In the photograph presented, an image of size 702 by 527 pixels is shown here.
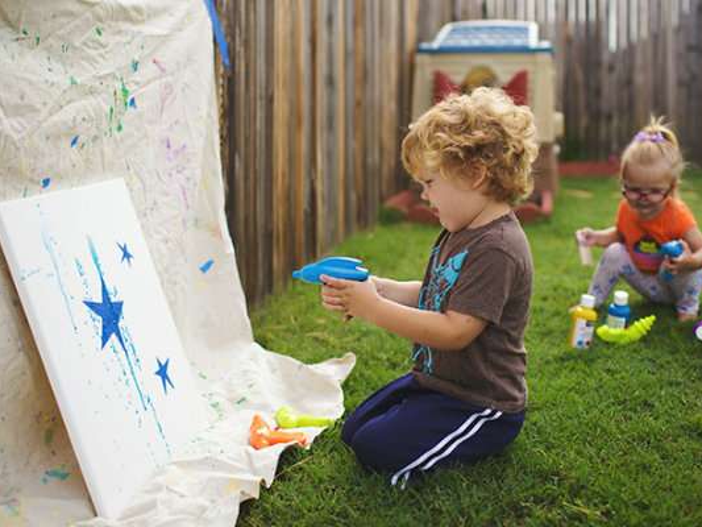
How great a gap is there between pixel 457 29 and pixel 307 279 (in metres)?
5.27

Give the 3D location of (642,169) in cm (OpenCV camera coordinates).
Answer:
(118, -38, 337)

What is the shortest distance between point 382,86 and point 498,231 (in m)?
3.87

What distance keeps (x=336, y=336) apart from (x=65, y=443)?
1419 mm

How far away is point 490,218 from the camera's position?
2.18 metres

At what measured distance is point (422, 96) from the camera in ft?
20.7

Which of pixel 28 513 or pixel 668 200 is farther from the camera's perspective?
pixel 668 200

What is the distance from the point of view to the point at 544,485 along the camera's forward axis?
212 centimetres

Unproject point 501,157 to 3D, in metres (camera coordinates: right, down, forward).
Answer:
(0.38, -0.27, 2.12)

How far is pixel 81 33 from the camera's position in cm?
218

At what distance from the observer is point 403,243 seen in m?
5.00

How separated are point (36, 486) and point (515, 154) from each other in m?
1.44

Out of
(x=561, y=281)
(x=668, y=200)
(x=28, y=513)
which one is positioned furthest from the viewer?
(x=561, y=281)

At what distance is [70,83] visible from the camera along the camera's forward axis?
214cm

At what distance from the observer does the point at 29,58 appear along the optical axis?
2.00 meters

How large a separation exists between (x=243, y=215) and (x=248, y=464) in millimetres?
1420

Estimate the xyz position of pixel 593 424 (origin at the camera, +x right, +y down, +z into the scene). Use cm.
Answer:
(72, 48, 248)

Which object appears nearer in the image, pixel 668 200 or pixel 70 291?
pixel 70 291

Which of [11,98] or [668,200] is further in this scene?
[668,200]

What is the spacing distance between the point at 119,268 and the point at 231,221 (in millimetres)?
1067

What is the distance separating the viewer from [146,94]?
99.4 inches

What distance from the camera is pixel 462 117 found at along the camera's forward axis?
2.12m

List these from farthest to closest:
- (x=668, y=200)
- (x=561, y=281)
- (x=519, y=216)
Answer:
(x=519, y=216) > (x=561, y=281) > (x=668, y=200)
